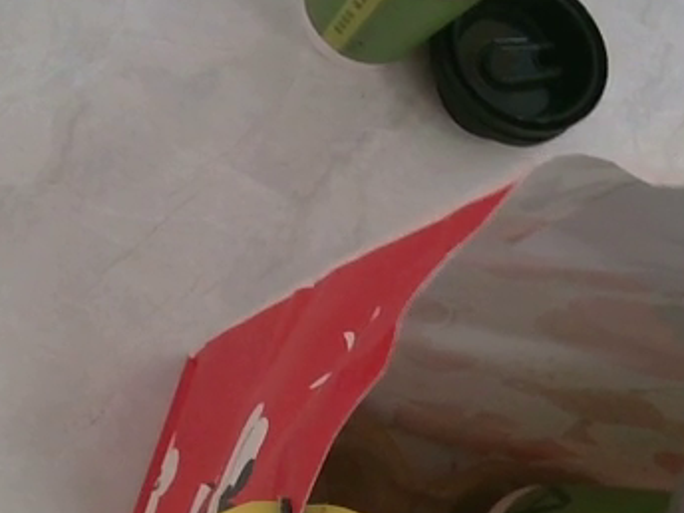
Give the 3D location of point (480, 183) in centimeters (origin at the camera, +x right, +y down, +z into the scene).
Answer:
(7.1, -3.8, 41.0)

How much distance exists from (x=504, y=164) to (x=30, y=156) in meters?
0.237

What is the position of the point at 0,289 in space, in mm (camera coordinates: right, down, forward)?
(-141, 14, 315)

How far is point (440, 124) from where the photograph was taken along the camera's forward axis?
40.9 centimetres

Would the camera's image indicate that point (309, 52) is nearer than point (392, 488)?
No

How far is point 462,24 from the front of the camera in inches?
15.36

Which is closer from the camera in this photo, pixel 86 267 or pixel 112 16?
pixel 86 267

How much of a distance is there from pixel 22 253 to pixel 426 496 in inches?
7.79

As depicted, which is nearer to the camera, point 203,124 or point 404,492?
point 404,492

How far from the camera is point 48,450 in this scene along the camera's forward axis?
0.309 metres

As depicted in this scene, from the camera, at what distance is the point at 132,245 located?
33.9 cm

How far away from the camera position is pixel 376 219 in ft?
1.261

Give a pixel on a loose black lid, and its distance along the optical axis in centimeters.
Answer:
(519,58), 41.1 centimeters

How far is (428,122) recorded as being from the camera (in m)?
0.407

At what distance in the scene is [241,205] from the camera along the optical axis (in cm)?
36.1

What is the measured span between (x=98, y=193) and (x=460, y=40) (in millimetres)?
190

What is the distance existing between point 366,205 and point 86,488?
0.596 feet

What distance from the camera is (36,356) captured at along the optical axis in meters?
0.314
